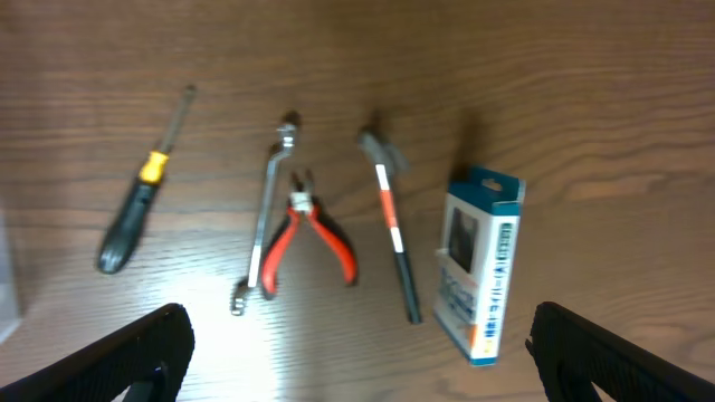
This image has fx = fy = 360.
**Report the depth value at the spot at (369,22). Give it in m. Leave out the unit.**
0.277

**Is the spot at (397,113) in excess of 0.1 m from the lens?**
yep

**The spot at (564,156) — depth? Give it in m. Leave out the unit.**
0.339

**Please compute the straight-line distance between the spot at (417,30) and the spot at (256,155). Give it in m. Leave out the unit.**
0.160

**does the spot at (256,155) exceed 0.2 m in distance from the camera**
yep

